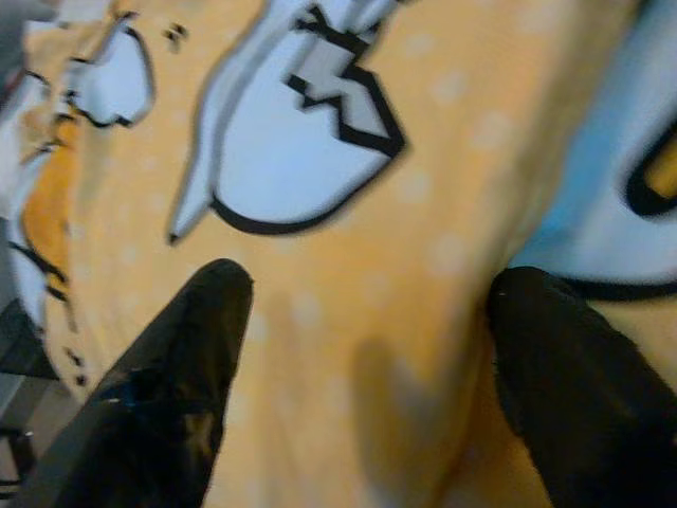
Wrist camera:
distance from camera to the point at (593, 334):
0.071 m
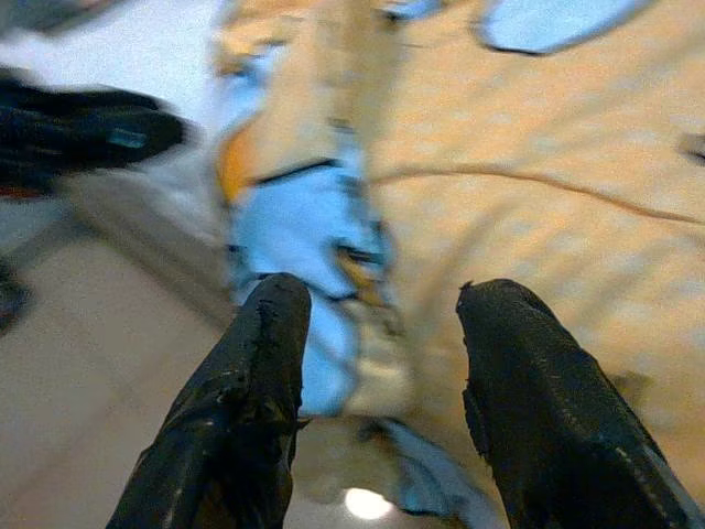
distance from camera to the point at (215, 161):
0.399 m
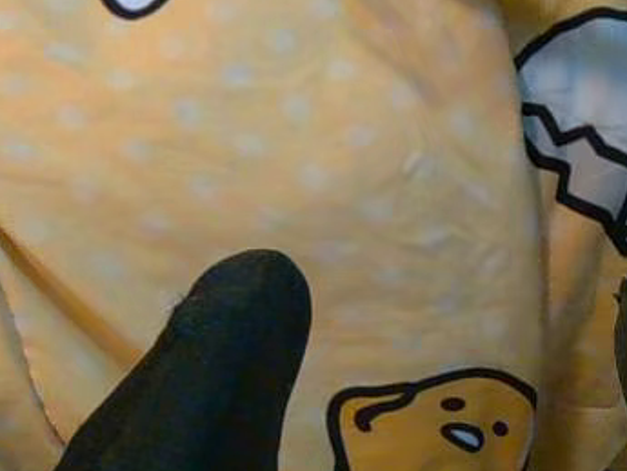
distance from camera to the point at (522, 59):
0.332 m
